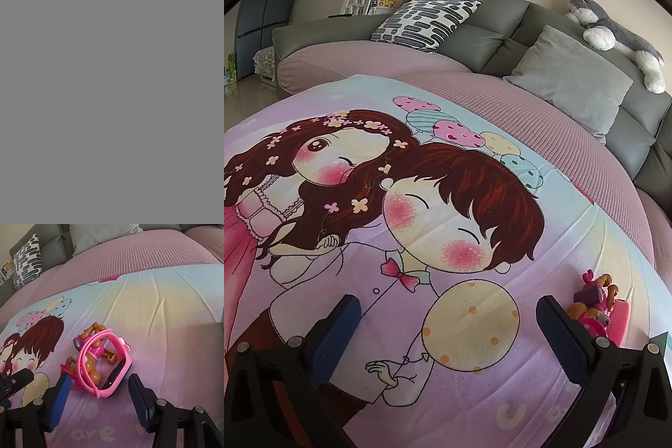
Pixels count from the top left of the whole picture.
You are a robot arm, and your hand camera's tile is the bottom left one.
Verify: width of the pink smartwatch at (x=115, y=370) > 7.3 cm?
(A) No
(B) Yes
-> A
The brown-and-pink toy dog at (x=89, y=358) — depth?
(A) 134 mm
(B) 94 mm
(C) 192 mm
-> A
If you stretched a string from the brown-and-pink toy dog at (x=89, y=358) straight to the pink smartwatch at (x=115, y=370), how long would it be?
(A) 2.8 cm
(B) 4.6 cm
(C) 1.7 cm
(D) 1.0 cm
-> A
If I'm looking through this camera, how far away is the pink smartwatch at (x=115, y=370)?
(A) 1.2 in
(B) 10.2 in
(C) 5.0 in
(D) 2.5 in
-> C
